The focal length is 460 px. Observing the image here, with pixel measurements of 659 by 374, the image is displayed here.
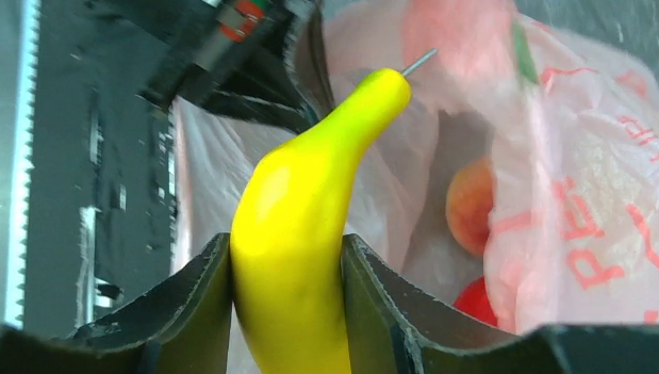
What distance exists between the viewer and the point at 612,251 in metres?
0.219

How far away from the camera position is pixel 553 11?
0.345m

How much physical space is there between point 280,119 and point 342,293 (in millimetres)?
130

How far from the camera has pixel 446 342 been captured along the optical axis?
67mm

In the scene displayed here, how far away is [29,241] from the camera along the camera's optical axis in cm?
31.9

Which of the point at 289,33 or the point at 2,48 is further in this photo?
the point at 2,48

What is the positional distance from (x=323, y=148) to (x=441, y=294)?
0.678 ft

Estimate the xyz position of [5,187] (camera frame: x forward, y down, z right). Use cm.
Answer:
(33.0, 0.0, -24.6)

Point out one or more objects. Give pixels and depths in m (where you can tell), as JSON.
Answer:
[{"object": "yellow banana", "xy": [305, 173], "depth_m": 0.124}, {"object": "red fruit", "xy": [479, 302]}]

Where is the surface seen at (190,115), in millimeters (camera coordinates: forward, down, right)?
(334, -53, -104)

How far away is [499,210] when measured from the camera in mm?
219

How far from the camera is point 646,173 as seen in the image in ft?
0.778

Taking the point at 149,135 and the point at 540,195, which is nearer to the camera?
the point at 540,195

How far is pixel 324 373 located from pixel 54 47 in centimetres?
35.3

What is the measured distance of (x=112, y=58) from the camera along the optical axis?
0.348 metres

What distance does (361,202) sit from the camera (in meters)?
0.280

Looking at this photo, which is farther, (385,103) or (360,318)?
(385,103)

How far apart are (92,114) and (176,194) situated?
0.308 ft
